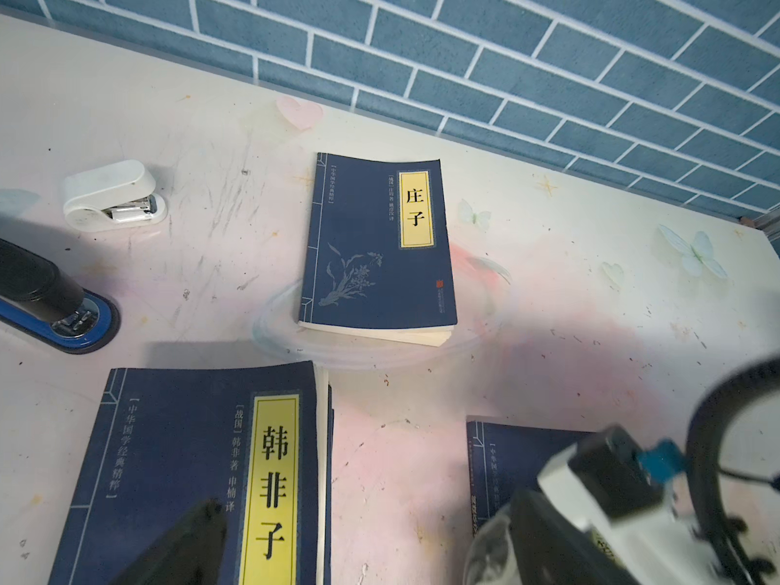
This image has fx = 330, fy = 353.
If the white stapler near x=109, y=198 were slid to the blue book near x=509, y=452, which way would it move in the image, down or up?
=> down
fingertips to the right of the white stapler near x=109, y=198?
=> yes
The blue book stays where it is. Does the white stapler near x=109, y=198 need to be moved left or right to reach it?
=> right
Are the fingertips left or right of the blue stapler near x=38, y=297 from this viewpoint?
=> right
